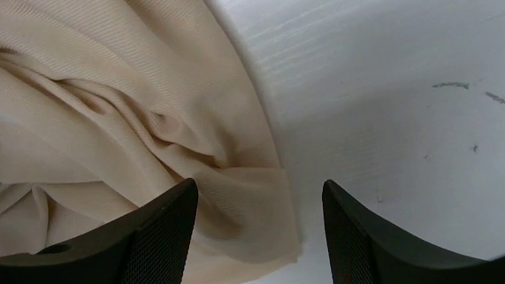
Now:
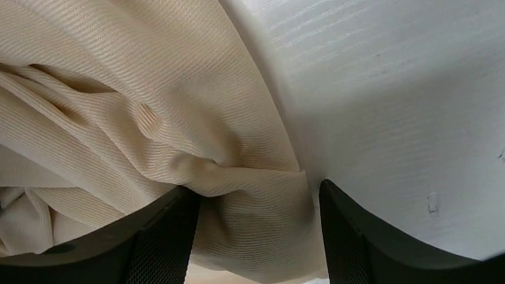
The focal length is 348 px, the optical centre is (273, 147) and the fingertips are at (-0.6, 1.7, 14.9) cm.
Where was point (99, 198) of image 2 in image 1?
[114, 191]
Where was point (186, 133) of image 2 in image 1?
[202, 137]
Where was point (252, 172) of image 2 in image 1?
[245, 169]
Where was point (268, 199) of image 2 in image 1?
[258, 189]
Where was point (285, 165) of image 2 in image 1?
[271, 164]
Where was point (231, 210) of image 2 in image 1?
[228, 199]
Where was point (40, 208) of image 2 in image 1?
[41, 207]
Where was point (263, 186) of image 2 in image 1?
[254, 181]
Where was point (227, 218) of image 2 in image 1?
[225, 207]
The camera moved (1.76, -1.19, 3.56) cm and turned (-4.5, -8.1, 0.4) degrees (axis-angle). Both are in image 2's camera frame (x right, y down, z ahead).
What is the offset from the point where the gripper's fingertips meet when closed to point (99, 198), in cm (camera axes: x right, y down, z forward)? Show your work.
Match in image 1: (114, 191)
Lens distortion: small
With the camera's turn undone = (114, 191) rotated by (4.5, 8.1, -0.4) degrees = (171, 163)
Shift in x = 171 - 99 = 72 px
Pixels from centre = 171 - 273 = -102 px
Depth = (focal length * move right - pixels from centre * move ahead) / shift = (348 * 1.76 - (-102) * 3.56) / 72 = (612.48 - (-363.12)) / 72 = 975.6 / 72 = 13.6 cm
Right of the camera = (x - centre x) * depth / focal length = (99 - 273) * 13.6 / 348 = -6.8 cm
Down from the camera = (y - centre y) * depth / focal length = (198 - 147) * 13.6 / 348 = 2.0 cm
From the fingertips = (right, down, depth) - fingertips = (-6.8, 2.0, 13.6) - (-0.6, 1.7, 14.9) = (-6.2, 0.3, -1.3) cm
Between the fingers? no
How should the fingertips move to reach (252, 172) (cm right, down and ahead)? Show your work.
Match in image 1: (245, 169)
Lens distortion: small
With the camera's turn undone = (245, 169) rotated by (4.5, 8.1, -0.4) degrees = (294, 142)
Shift in x = 294 - 252 = 42 px
Pixels from centre = 294 - 273 = 21 px
Depth = (focal length * move right - pixels from centre * move ahead) / shift = (348 * 1.76 - 21 * 3.56) / 42 = (612.48 - 74.76) / 42 = 537.72 / 42 = 12.8 cm
Right of the camera = (x - centre x) * depth / focal length = (252 - 273) * 12.8 / 348 = -0.8 cm
Down from the camera = (y - centre y) * depth / focal length = (172 - 147) * 12.8 / 348 = 0.9 cm
From the fingertips = (right, down, depth) - fingertips = (-0.8, 0.9, 12.8) - (-0.6, 1.7, 14.9) = (-0.2, -0.8, -2.1) cm
Between the fingers? no
